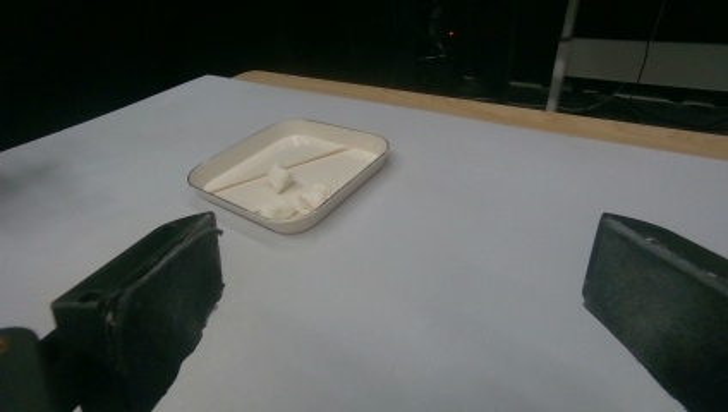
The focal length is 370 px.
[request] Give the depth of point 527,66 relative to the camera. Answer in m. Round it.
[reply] about 1.69 m
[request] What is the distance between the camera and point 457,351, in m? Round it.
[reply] about 0.20 m
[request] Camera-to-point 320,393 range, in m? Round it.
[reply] about 0.19 m
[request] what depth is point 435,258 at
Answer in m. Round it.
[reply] about 0.25 m
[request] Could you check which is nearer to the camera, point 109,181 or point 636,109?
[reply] point 109,181
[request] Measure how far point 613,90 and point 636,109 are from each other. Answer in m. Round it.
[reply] about 0.13 m
